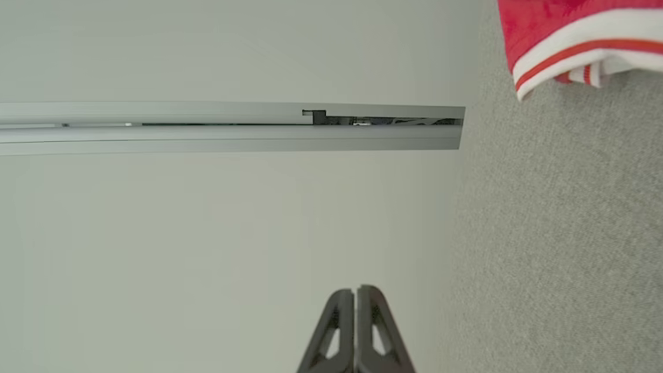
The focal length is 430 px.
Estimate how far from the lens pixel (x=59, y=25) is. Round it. 0.45m
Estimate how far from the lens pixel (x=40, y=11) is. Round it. 0.44m
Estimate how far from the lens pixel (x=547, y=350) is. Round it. 0.23m
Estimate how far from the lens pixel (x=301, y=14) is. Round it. 0.46m
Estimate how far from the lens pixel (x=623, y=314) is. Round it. 0.18m
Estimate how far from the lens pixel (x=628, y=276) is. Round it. 0.18m
